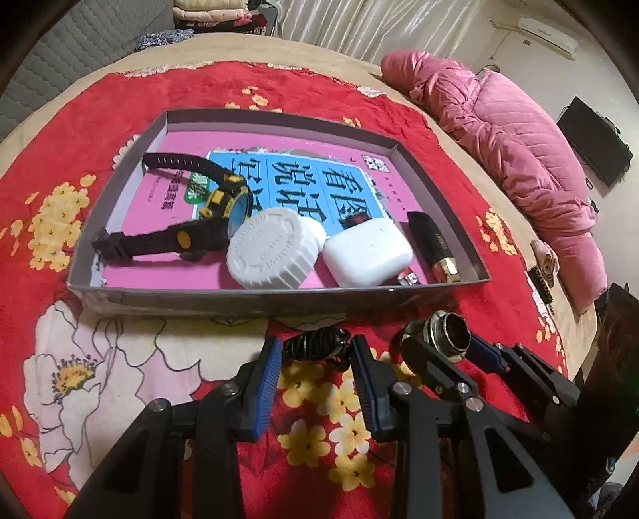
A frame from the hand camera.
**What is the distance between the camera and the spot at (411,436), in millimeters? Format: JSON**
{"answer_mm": 54}

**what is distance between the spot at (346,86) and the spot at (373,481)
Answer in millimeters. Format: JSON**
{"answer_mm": 665}

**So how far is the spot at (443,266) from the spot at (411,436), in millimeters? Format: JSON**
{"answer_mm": 161}

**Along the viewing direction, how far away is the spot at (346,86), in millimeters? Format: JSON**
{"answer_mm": 442}

